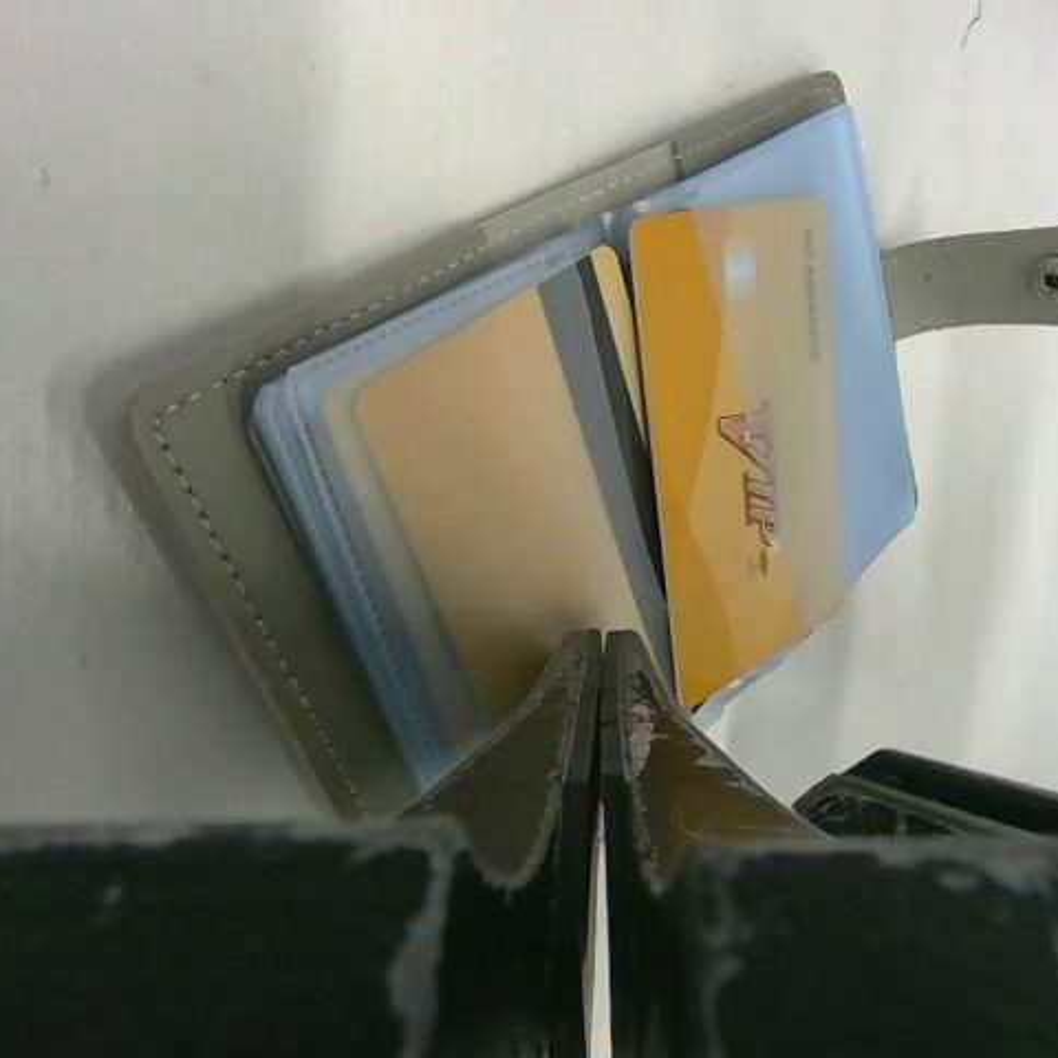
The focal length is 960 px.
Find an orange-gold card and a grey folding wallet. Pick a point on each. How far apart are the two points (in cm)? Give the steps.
Orange-gold card: at (730, 274), depth ≈ 16.3 cm
Grey folding wallet: at (1008, 276), depth ≈ 20.4 cm
Difference in the image plane ≈ 6.6 cm
Depth difference = 20.4 - 16.3 = 4.1 cm
Distance = sqrt(difference in the image plane^2 + depth difference^2) = sqrt(6.6^2 + 4.1^2) = 7.8 cm
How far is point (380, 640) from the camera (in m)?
0.12
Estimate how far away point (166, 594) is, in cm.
11.1
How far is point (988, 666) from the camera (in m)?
0.29
